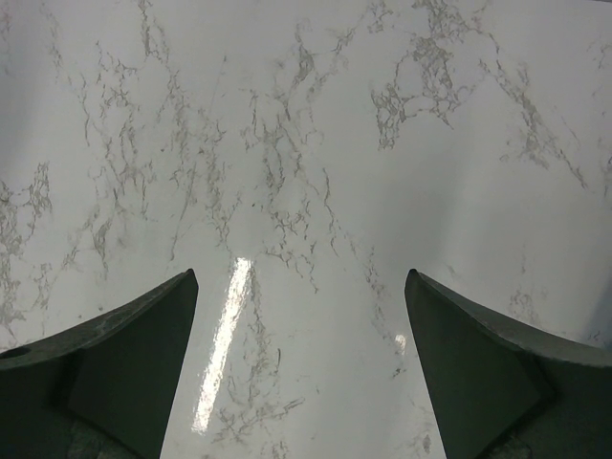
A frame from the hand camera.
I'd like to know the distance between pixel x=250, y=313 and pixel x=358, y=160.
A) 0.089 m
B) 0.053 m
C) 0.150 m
C
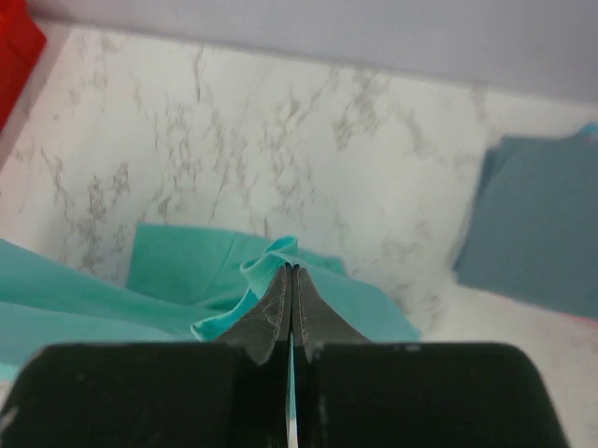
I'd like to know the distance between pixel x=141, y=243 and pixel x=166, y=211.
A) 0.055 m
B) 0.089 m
A
